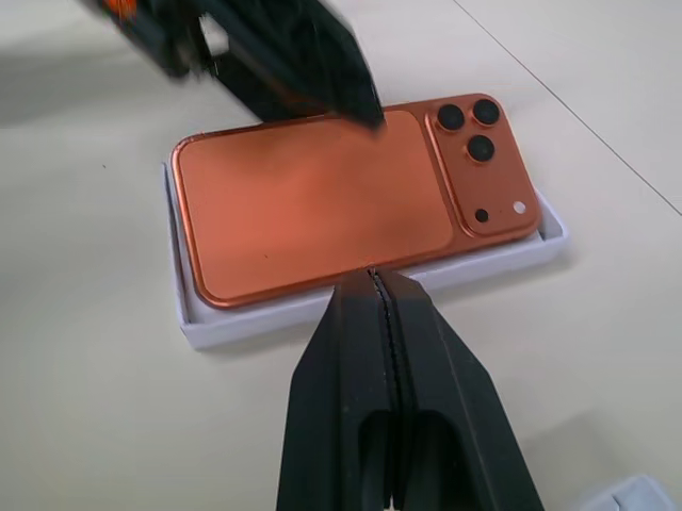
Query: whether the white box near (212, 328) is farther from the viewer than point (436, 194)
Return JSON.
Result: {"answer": false}
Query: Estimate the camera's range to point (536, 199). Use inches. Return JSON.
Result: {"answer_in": 7.9}
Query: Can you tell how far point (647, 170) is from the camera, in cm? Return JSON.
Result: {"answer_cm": 25.8}
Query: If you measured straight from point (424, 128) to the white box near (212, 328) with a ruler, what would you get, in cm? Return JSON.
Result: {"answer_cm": 13.0}
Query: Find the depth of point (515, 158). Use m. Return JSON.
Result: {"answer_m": 0.204}
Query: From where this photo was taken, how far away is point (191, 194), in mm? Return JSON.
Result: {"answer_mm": 163}
